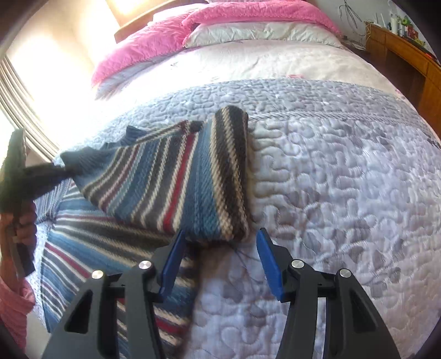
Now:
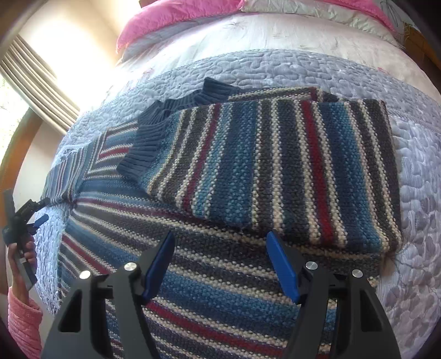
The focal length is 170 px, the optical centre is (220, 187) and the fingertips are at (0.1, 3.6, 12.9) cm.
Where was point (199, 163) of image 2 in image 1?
[119, 184]
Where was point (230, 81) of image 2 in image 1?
[144, 125]
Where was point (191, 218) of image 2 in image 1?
[116, 221]
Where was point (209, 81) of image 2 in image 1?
[129, 129]
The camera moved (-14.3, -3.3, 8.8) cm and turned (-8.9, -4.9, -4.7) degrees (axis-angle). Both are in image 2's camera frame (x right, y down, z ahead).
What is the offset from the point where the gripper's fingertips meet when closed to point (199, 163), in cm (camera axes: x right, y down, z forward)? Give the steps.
In image 1: (119, 184)
Lens distortion: too large to triangulate
Depth ≈ 17.6 cm
Right of the camera = (x - centre x) * depth / focal length = (199 - 220) * 17.6 / 170 = -2.2 cm
Down from the camera = (y - centre y) * depth / focal length = (163 - 187) * 17.6 / 170 = -2.5 cm
From the fingertips = (right, down, depth) - fingertips = (-2.2, -2.5, 17.6) - (0.1, 3.6, 12.9) = (-2.3, -6.1, 4.7) cm
Would closing now pinch that exact spot? no
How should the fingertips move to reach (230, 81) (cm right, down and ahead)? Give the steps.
In image 1: (144, 125)
Lens distortion: too large to triangulate
Depth ≈ 23.4 cm
Right of the camera ≈ 1.6 cm
Down from the camera ≈ -17.1 cm
From the fingertips = (right, down, depth) - fingertips = (1.6, -17.1, 23.4) - (0.1, 3.6, 12.9) = (1.5, -20.7, 10.5) cm
Would closing now pinch that exact spot? no
